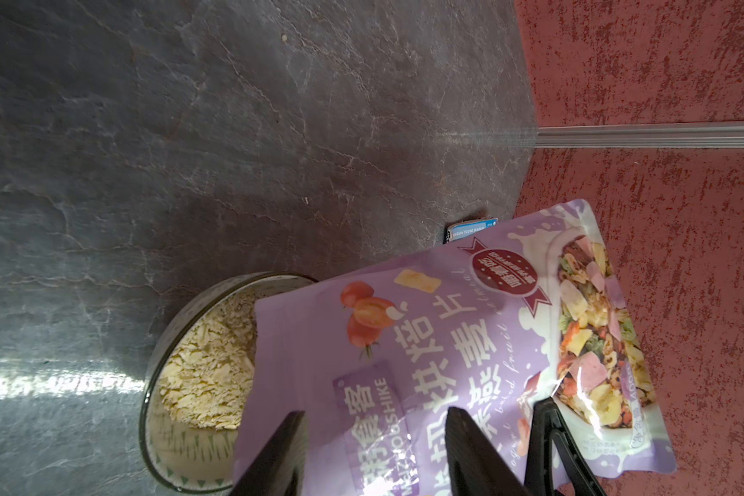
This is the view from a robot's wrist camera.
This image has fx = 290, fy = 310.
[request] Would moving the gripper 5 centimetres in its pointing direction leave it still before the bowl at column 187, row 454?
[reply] No.
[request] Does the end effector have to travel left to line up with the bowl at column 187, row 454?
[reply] Yes.
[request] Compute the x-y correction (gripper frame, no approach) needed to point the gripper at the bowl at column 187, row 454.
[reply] Left 10.0 centimetres, then down 6.8 centimetres.
